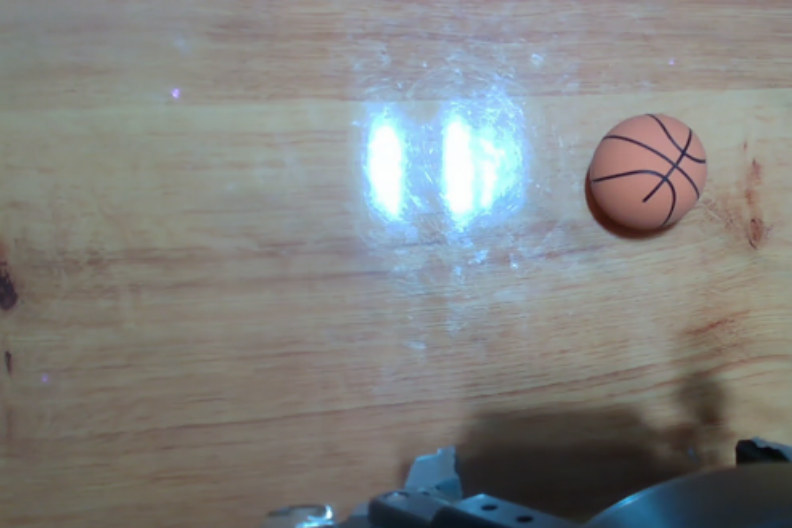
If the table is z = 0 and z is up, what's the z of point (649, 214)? around 5.1 centimeters
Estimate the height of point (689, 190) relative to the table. around 5.3 centimeters
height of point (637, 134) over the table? around 5.1 centimeters
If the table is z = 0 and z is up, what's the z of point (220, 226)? around 0.0 centimeters
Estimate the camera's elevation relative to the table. around 42.6 centimeters
